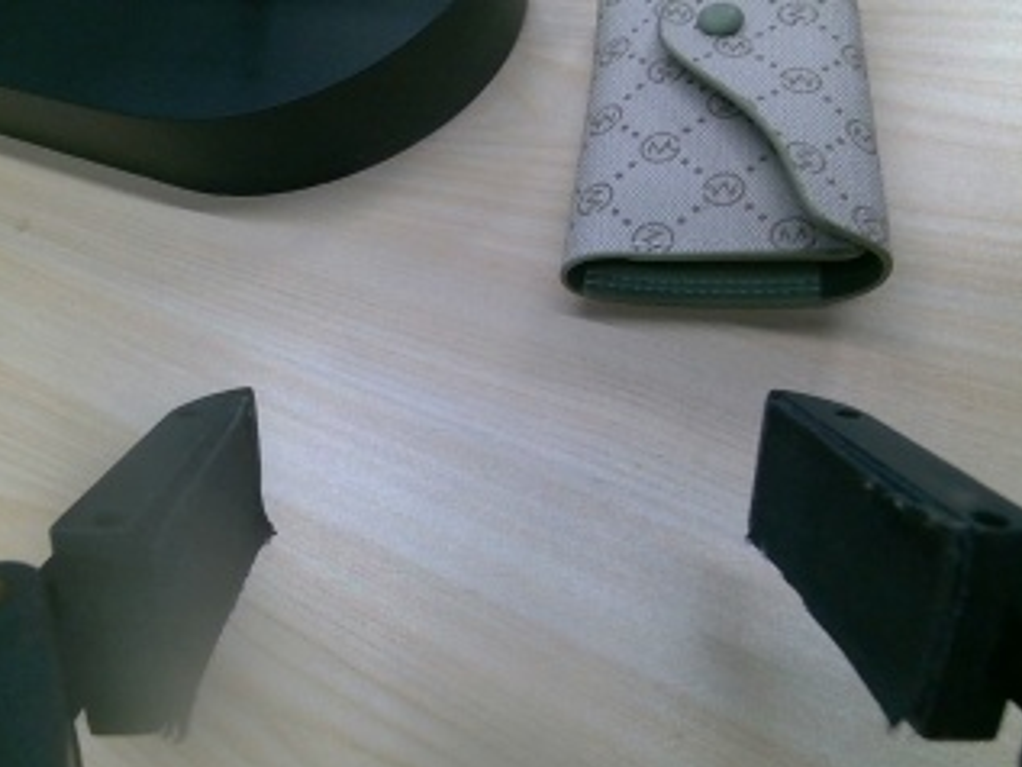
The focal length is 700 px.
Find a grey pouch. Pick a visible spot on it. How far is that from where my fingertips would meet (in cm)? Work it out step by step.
Where the fingertips would meet: pixel (499, 427), depth ≈ 11.2 cm
Grey pouch: pixel (727, 201), depth ≈ 14.7 cm
Forward = object depth - fingertip depth = 14.7 - 11.2 = 3.5 cm
Right of the fingertips ≈ 5.1 cm
Down from the fingertips ≈ -4.5 cm
Total distance = √(forward² + right² + down²) = √(3.5² + 5.1² + (-4.5)²) = 7.6 cm
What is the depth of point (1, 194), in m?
0.239
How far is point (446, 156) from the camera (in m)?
0.200
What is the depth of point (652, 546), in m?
0.137
